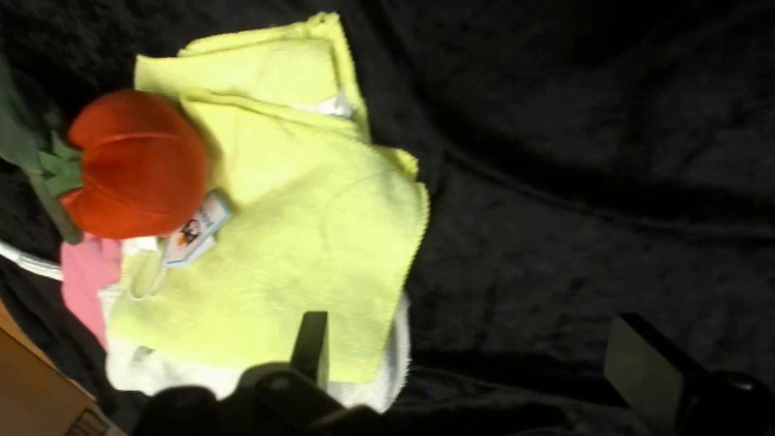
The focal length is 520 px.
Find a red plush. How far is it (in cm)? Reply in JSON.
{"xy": [139, 196], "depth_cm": 26.3}
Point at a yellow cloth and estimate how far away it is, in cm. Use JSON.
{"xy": [320, 235], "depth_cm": 28.5}
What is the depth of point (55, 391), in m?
0.578
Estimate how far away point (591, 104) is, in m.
0.252
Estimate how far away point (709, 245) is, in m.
0.280
